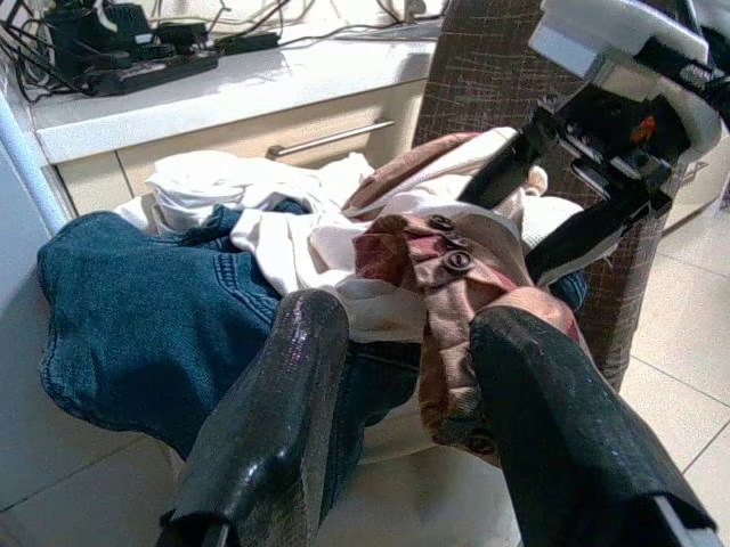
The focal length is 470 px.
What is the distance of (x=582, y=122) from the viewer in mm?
199

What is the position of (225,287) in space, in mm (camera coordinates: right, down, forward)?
(-76, 6, 246)

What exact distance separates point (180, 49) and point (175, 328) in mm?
736

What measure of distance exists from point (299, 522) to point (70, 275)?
0.268 metres

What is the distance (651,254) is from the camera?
0.466 m

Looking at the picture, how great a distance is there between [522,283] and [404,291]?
0.046m

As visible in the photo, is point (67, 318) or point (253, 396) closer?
point (253, 396)

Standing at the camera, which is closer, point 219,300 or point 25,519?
point 219,300

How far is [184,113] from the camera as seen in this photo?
0.548 meters

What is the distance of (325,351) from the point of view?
0.259 ft

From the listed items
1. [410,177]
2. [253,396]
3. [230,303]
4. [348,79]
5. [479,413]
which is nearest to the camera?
[253,396]

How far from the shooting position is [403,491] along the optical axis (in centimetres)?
28.5

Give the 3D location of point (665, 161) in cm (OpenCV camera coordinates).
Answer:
(11.8, -4.6, 18.1)

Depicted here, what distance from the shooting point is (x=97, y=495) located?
391 millimetres

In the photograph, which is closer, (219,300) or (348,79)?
(219,300)

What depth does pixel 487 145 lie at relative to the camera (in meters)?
0.340

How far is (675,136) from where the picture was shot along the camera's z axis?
0.573ft

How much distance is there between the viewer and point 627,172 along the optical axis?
19.0cm

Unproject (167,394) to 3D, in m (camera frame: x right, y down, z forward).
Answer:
(-0.106, 0.063, 0.243)

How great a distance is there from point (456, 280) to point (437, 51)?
531 mm

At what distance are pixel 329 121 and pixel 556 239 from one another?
54.1cm

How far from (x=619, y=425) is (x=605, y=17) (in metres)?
0.145

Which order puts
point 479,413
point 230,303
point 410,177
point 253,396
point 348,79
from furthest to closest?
point 348,79 > point 410,177 > point 230,303 > point 479,413 > point 253,396
